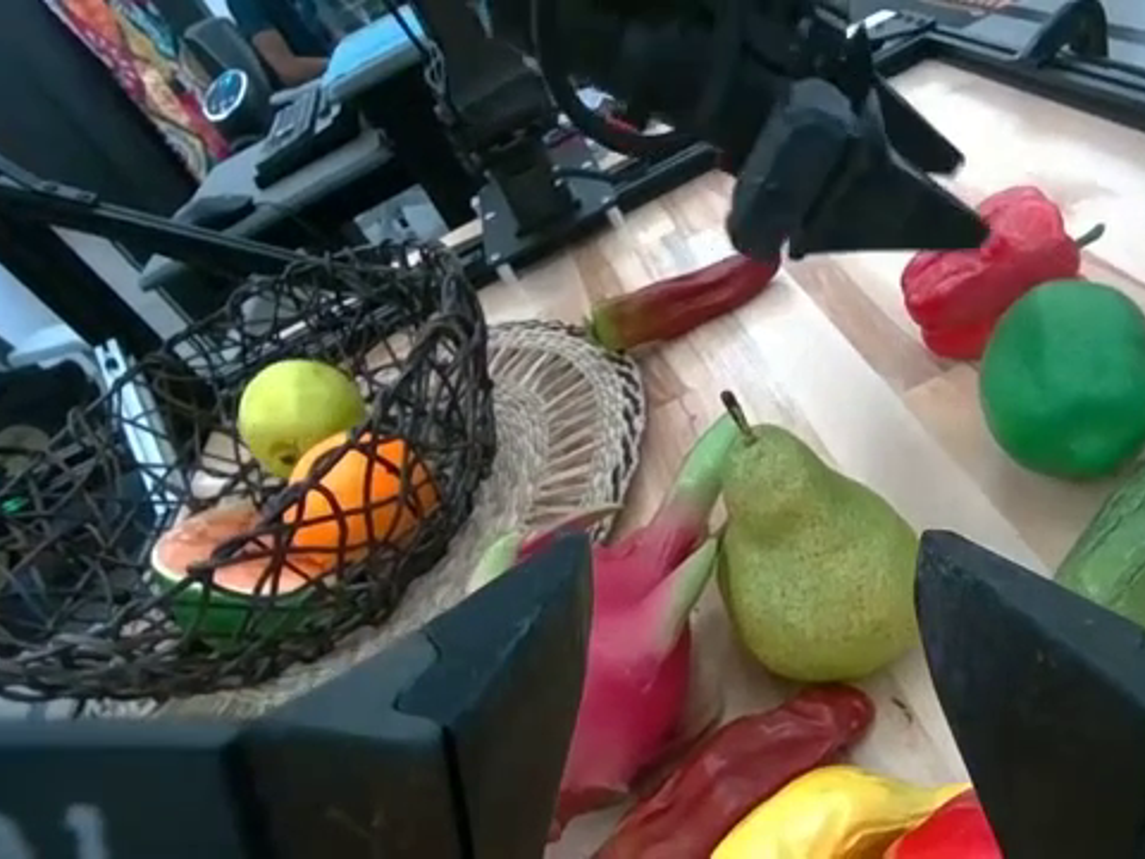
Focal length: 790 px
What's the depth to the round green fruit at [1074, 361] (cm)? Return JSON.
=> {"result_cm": 28.3}
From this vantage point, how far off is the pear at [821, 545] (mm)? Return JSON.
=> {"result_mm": 263}
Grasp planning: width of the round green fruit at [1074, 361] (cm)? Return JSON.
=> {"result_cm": 7.1}
